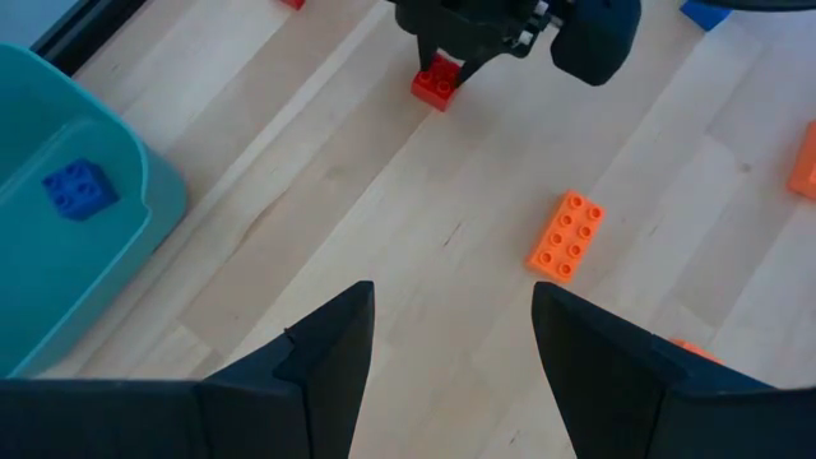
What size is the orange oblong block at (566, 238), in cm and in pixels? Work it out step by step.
Physical size ≈ 6.6 cm
Edge pixels: (546, 274), (589, 200)
Size in the image = sqrt((589 - 546)^2 + (274 - 200)^2) = 86 px
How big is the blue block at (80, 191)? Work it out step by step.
Physical size ≈ 3.6 cm
Edge pixels: (66, 166), (92, 213)
Size in the image = sqrt((92 - 66)^2 + (213 - 166)^2) = 54 px
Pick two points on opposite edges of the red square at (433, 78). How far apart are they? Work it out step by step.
Physical size ≈ 3.1 cm
Edge pixels: (421, 71), (455, 91)
Size in the image = sqrt((455 - 421)^2 + (91 - 71)^2) = 39 px
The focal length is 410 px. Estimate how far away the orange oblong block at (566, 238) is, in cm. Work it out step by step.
Distance = focal length * physical size / size in the image = 410 * 6.6 / 86 = 31.5 cm
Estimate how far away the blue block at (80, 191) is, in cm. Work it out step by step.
Distance = focal length * physical size / size in the image = 410 * 3.6 / 54 = 27.3 cm
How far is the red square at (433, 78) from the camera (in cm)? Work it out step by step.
Distance = focal length * physical size / size in the image = 410 * 3.1 / 39 = 32.6 cm
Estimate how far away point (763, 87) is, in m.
0.350
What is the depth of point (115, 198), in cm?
30.5
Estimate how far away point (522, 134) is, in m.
0.335
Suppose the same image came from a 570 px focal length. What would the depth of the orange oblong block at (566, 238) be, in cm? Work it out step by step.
Distance = focal length * physical size / size in the image = 570 * 6.6 / 86 = 43.7 cm
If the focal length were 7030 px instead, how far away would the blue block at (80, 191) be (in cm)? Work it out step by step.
Distance = focal length * physical size / size in the image = 7030 * 3.6 / 54 = 468.7 cm
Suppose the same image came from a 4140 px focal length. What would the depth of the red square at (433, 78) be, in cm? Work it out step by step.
Distance = focal length * physical size / size in the image = 4140 * 3.1 / 39 = 329.1 cm
